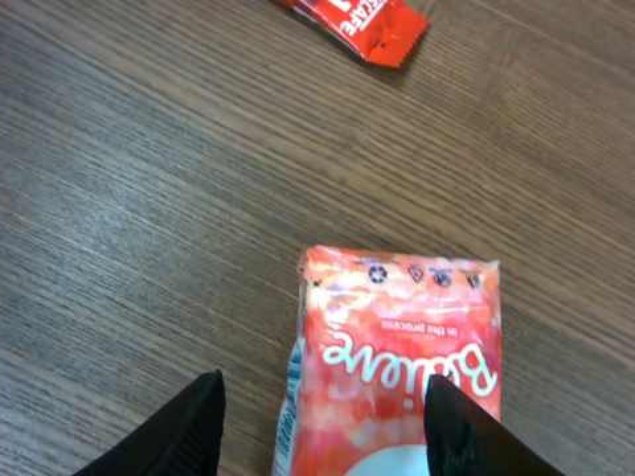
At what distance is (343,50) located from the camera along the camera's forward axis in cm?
15.6

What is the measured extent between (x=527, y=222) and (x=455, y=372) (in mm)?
73

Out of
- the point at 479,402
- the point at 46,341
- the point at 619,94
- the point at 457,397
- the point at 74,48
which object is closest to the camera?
the point at 457,397

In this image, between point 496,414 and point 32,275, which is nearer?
point 496,414

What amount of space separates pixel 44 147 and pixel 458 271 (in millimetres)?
130

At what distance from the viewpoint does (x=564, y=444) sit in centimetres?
13.2

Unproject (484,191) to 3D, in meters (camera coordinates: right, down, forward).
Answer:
(0.059, -0.016, 0.150)

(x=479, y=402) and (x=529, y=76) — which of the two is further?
(x=529, y=76)

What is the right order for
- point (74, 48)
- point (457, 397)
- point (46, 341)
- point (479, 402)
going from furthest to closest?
point (74, 48)
point (46, 341)
point (479, 402)
point (457, 397)

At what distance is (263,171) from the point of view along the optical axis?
14.2 centimetres

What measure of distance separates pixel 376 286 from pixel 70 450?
0.308ft

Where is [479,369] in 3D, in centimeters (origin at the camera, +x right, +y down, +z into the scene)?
(4.0, 3.2, 10.3)

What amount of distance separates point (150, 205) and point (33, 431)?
70 millimetres

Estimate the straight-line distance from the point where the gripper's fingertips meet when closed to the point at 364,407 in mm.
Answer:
10

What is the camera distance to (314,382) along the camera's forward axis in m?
0.099

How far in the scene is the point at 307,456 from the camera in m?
0.095

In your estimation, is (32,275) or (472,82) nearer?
(32,275)

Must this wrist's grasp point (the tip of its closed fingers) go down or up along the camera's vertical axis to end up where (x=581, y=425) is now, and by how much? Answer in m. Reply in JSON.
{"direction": "down", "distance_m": 0.025}

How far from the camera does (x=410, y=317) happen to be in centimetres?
10.4

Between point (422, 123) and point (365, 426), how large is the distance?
4.11 inches

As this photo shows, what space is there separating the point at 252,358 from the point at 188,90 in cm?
9.1

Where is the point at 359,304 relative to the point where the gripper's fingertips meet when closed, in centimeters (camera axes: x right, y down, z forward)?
(0.9, -1.8, 0.9)

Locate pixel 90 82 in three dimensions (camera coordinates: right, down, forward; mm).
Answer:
(-75, -51, 142)

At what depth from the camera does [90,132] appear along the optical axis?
0.138 metres

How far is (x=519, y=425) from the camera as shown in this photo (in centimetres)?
13.2

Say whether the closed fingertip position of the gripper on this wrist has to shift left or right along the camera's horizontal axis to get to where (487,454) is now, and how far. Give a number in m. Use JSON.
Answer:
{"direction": "right", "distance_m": 0.023}

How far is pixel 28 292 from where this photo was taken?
0.125m
